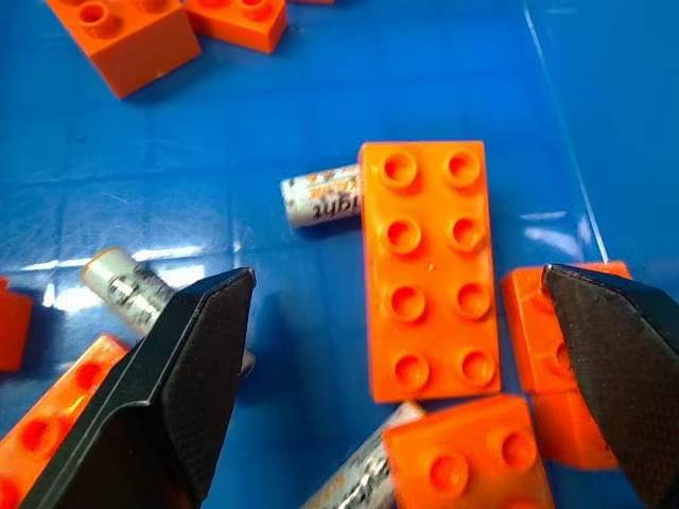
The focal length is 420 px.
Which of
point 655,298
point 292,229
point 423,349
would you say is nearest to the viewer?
point 655,298

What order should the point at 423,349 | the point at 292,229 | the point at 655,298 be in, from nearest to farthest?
the point at 655,298 < the point at 423,349 < the point at 292,229

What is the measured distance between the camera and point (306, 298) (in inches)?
4.46

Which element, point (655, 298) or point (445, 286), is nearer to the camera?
point (655, 298)

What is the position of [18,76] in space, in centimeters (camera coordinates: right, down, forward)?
(-10.0, -5.6, 13.1)

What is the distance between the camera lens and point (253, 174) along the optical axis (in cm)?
12.5

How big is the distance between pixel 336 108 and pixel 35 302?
0.103 meters

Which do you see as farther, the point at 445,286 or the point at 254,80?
the point at 254,80

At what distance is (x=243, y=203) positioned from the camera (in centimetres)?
12.2

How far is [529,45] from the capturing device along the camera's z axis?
5.71 inches

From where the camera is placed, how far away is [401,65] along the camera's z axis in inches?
5.55

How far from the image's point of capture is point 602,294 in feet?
0.263

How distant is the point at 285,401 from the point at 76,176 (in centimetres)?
8.9

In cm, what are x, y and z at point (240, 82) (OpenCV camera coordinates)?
(-3.1, -5.6, 13.5)

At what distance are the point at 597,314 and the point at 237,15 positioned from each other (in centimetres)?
13.2

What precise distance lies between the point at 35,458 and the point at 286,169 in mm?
92

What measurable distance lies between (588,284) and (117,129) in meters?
0.133

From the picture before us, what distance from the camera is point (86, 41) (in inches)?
4.57

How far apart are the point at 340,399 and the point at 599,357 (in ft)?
0.191

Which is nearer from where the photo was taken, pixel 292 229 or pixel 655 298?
pixel 655 298

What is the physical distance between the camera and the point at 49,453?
8.6cm

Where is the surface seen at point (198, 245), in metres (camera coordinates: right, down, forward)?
(-0.038, -0.002, 0.119)

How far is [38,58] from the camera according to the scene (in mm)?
134
